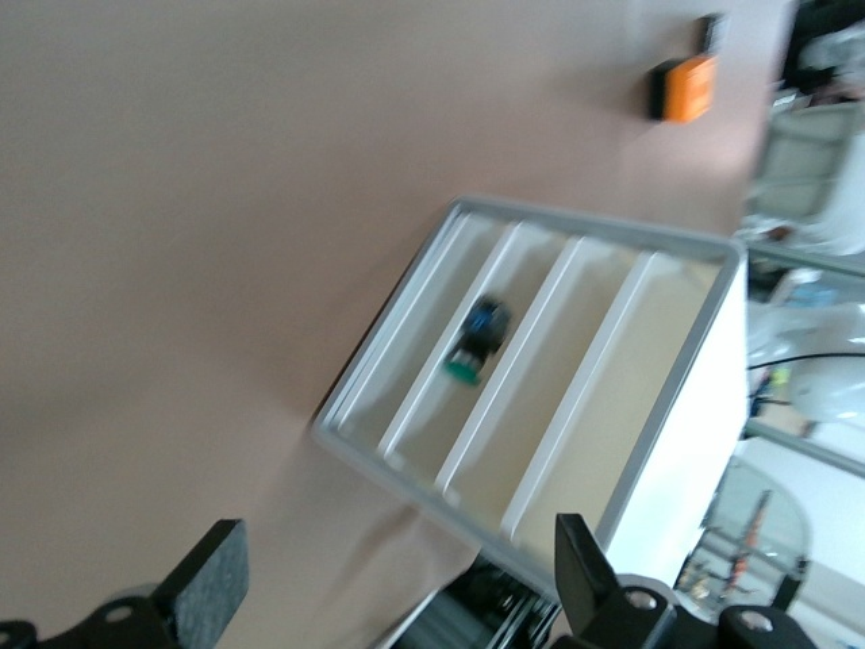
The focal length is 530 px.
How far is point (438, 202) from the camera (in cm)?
54.6
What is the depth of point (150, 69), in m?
0.321
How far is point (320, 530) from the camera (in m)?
0.569
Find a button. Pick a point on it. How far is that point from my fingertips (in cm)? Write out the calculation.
Where the fingertips would meet: at (403, 528), depth ≈ 16.4 cm
Button: at (477, 346), depth ≈ 48.4 cm
Ahead = object depth - fingertip depth = 48.4 - 16.4 = 32.0 cm
Right of the fingertips ≈ 4.8 cm
Down from the fingertips ≈ -4.7 cm
Total distance = sqrt(ahead^2 + right^2 + down^2) = sqrt(32.0^2 + 4.8^2 + (-4.7)^2) = 32.7 cm
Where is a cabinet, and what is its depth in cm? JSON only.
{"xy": [677, 406], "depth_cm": 36.5}
